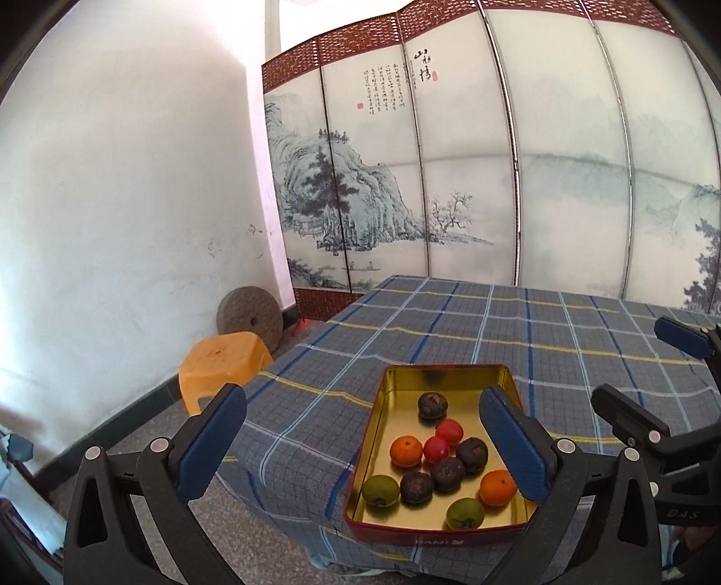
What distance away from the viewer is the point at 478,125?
0.864 metres

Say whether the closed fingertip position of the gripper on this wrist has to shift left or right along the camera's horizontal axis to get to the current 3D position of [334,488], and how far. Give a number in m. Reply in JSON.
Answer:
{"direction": "left", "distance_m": 0.029}

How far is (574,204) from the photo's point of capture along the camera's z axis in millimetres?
746

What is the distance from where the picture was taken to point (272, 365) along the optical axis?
497 mm

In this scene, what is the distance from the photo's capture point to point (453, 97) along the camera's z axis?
0.887 m

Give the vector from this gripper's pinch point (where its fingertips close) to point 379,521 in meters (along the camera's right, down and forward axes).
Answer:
(0.017, 0.179, 0.079)

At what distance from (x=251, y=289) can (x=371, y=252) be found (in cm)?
77.8

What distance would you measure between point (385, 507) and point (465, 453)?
0.101 metres

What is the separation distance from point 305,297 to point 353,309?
1.256m

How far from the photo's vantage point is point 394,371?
380 millimetres

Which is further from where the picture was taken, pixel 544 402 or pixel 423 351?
pixel 423 351

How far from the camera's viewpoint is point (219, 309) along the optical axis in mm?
1528

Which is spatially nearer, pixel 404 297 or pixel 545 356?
pixel 545 356

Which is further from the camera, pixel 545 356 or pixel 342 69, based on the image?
pixel 342 69

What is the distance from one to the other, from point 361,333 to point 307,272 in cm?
130.0

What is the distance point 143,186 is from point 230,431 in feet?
5.112

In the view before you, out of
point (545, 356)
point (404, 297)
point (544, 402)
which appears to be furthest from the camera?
point (404, 297)

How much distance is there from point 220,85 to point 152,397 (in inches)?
76.32

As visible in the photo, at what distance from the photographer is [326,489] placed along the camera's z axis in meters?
0.250

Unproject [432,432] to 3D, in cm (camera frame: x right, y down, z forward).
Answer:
(8.9, 16.2, 31.5)

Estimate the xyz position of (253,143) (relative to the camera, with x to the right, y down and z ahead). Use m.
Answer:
(-0.729, -1.091, 1.543)

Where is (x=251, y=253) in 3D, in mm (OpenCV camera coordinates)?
(-726, -336, 1709)

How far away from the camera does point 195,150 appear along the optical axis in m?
1.209

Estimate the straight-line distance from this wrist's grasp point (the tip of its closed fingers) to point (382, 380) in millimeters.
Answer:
236

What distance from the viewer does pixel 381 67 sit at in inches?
40.22

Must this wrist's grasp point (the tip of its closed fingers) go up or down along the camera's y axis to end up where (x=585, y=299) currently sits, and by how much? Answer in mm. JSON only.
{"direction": "up", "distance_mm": 48}

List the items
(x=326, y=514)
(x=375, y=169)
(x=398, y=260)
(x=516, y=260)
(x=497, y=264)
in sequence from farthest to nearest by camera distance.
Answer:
(x=398, y=260), (x=375, y=169), (x=497, y=264), (x=516, y=260), (x=326, y=514)
